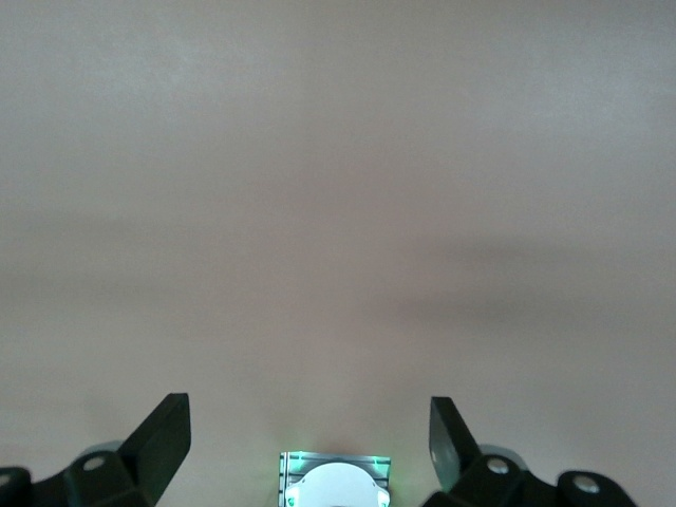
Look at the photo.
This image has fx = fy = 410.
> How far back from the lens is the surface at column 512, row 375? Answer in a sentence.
The camera sees the surface at column 512, row 375 at a depth of 67.8 centimetres.
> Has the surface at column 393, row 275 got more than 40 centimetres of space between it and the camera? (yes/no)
yes
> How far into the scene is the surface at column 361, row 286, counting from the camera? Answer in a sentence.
The camera's distance to the surface at column 361, row 286 comes out to 63.1 centimetres.
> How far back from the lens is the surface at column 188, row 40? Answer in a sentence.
The surface at column 188, row 40 is at a depth of 53.0 centimetres.
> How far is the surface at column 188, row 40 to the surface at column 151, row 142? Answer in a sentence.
Between the surface at column 188, row 40 and the surface at column 151, row 142, the distance is 14.4 centimetres.
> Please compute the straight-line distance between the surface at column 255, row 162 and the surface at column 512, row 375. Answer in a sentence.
A straight line from the surface at column 255, row 162 to the surface at column 512, row 375 would be 53.6 centimetres long.
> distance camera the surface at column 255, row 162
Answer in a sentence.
Along the camera's viewing axis, the surface at column 255, row 162 is 57.6 centimetres out.
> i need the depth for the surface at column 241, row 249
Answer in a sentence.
The surface at column 241, row 249 is at a depth of 61.3 centimetres.
